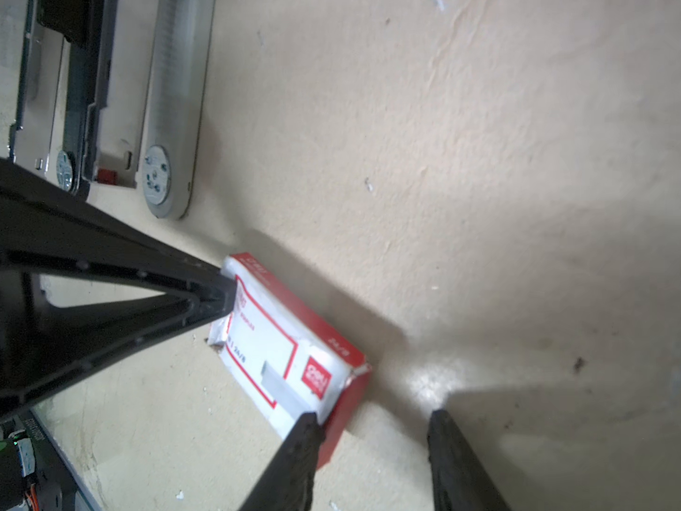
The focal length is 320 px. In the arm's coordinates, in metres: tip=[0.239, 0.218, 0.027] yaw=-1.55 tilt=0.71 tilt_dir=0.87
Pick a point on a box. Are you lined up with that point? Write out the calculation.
Box: at (299, 369)
Going straight down, the gripper lands at: (393, 412)
Offset right in the picture: about -0.026 m
Offset up in the picture: about 0.015 m
Picture right, in the arm's axes = (cos(yaw), sin(yaw)) = (cos(-1.55), sin(-1.55)) = (0.021, -1.000)
Picture up, in the arm's axes = (-sin(yaw), cos(yaw)) = (1.000, 0.021)
Move = offset right * picture right + offset up * picture up = -0.026 * (0.021, -1.000) + 0.015 * (1.000, 0.021) = (0.014, 0.026) m
Target = tip + move = (0.239, 0.218) + (0.014, 0.026) = (0.253, 0.244) m
Length of the move = sqrt(0.014^2 + 0.026^2) = 0.030 m
Lined up (within 0.02 m)? 0.030 >= 0.02, so no
